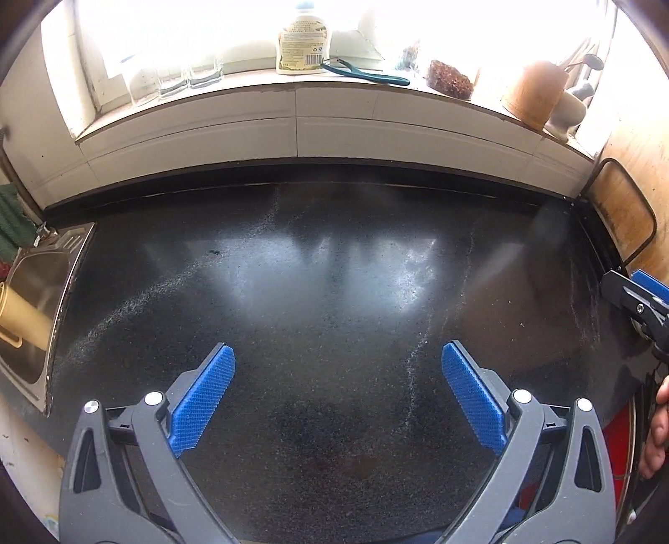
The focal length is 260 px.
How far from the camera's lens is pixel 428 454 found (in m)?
0.213

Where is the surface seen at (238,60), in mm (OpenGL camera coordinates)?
(-156, 340, -286)

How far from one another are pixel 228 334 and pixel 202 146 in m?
0.299

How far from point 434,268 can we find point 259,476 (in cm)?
33.5

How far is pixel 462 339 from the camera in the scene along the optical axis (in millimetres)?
284

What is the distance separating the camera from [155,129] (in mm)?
292

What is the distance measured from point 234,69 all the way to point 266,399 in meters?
0.479

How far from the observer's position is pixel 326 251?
0.340 metres

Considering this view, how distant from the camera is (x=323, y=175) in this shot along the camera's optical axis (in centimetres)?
40.3

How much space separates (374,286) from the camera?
0.316 metres

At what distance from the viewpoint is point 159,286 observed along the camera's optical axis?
0.973 ft

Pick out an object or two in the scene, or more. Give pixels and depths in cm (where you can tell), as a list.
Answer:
- steel sink [34,301]
- glossy speckled black countertop [335,272]: 32.4 cm

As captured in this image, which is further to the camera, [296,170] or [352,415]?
[296,170]

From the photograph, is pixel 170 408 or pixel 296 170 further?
pixel 296 170

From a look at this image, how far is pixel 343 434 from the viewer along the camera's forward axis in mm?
225

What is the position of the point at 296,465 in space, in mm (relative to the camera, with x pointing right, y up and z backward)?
(-40, -197, -204)

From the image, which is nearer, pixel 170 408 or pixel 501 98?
pixel 170 408

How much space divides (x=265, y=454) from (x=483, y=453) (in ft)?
0.814
